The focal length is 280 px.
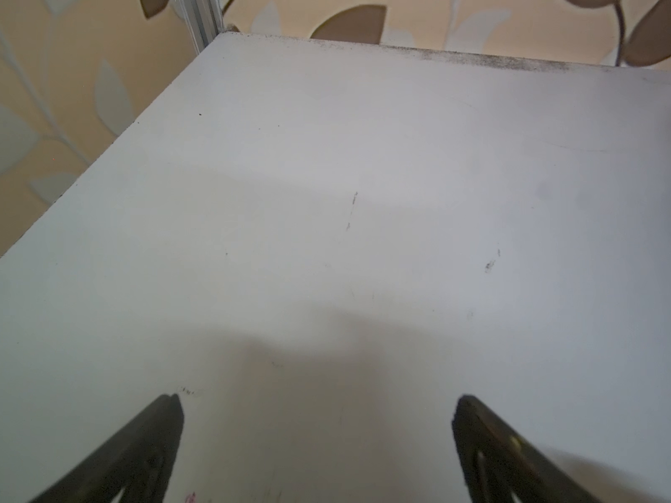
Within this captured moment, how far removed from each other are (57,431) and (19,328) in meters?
0.068

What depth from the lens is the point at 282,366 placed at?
0.145 metres

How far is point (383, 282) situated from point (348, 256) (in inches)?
1.07

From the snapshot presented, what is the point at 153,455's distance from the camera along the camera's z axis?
0.078 metres

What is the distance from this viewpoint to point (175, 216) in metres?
0.196

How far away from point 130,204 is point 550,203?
306 mm

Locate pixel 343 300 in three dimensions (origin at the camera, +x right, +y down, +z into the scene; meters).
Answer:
(0.004, 0.027, 0.165)

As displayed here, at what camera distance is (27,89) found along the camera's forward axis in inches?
8.30

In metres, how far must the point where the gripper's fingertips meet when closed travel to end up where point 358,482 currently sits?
0.052

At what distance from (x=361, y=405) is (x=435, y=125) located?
22.6 cm

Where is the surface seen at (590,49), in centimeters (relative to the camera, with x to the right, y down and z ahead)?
(28.6, -21.4, 33.7)

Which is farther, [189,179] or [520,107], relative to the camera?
[520,107]

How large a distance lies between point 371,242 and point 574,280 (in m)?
0.121

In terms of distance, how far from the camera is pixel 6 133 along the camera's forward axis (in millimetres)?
203

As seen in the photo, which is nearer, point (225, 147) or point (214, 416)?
point (214, 416)

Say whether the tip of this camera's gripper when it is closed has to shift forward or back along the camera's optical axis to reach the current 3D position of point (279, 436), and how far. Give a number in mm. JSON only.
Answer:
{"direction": "forward", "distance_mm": 33}

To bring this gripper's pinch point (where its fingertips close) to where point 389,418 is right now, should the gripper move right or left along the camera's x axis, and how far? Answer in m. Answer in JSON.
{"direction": "right", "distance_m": 0.031}

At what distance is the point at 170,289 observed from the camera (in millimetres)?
166

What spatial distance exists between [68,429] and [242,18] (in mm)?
459

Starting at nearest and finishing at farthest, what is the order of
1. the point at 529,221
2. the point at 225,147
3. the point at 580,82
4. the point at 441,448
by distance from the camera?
the point at 441,448 → the point at 529,221 → the point at 225,147 → the point at 580,82

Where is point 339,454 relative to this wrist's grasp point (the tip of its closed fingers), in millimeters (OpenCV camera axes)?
(8, 34, 31)

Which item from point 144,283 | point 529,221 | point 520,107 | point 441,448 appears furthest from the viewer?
point 520,107

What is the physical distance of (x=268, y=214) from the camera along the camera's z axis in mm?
198

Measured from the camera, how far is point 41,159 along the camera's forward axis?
22.8 cm

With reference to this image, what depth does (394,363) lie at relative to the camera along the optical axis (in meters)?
0.148

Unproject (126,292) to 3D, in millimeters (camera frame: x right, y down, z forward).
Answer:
(-128, 24, 163)
